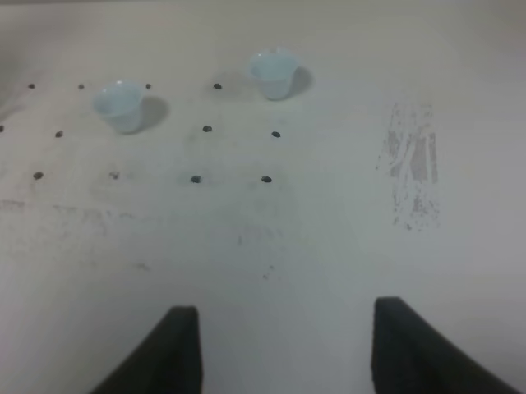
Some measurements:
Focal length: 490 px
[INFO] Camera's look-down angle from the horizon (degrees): 50°
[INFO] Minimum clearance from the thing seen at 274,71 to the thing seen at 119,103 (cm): 11.5 centimeters
